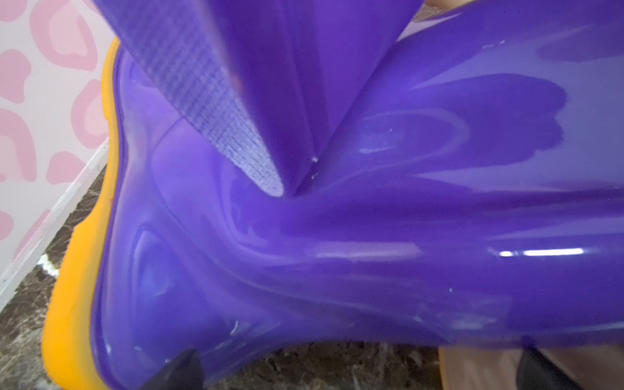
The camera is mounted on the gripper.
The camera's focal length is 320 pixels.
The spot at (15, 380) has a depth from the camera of 19 cm.
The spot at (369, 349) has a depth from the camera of 16 cm.
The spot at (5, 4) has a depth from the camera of 29 cm.
